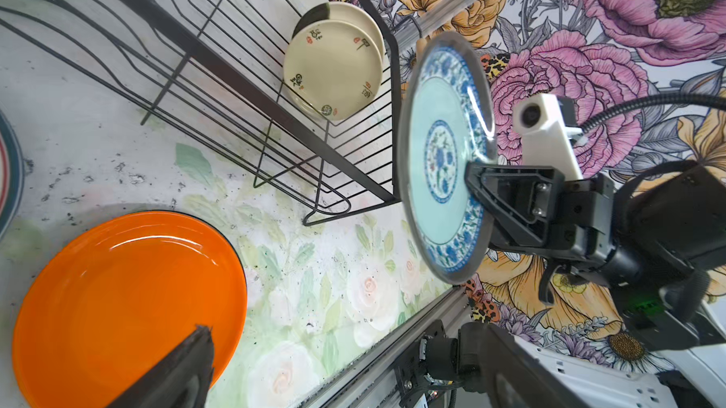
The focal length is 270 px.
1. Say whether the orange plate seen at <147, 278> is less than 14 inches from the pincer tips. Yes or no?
Yes
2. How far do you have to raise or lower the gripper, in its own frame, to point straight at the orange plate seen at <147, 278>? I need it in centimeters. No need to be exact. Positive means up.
-8
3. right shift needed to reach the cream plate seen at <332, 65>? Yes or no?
No
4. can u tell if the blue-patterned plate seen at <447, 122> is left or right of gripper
right
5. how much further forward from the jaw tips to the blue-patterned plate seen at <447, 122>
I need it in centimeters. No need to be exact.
14
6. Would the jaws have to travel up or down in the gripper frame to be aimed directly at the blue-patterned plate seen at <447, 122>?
up
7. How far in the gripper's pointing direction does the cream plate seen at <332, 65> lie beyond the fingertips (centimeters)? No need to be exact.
39
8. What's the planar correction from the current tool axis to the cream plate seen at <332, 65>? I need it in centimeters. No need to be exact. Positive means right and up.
[-2, 6]
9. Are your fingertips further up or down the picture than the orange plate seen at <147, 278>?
Down
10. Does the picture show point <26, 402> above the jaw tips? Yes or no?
No
